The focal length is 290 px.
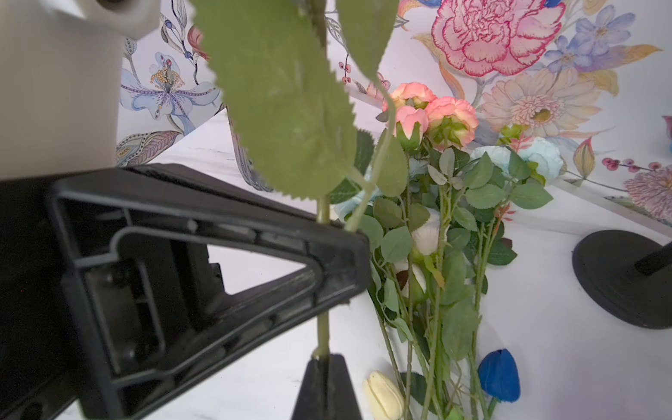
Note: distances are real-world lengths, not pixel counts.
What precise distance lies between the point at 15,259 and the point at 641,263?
0.500m

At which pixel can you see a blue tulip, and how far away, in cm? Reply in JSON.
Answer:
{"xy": [499, 375], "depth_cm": 27.9}

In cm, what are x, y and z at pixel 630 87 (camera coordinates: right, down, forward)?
(34.2, -13.3, 35.7)

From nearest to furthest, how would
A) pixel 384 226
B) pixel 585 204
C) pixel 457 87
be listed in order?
1. pixel 384 226
2. pixel 585 204
3. pixel 457 87

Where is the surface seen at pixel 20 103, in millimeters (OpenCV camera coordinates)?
(-74, -23, 64)

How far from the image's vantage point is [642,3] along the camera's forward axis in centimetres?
31.4

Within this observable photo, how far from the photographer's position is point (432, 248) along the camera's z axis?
0.331 meters

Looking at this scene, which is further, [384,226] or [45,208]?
[384,226]

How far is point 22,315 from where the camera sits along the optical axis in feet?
0.213

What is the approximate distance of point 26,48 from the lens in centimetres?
6.4

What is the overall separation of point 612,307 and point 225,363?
42.8 centimetres

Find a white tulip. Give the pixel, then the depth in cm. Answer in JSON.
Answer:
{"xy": [382, 398], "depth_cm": 27.3}

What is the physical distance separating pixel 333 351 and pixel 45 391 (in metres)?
0.285

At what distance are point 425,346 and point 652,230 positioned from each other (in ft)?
1.119

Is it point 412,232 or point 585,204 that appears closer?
point 412,232

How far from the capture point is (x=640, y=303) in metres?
0.331

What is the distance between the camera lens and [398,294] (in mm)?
321

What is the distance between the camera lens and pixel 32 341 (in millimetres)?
68

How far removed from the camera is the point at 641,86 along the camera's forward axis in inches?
13.83
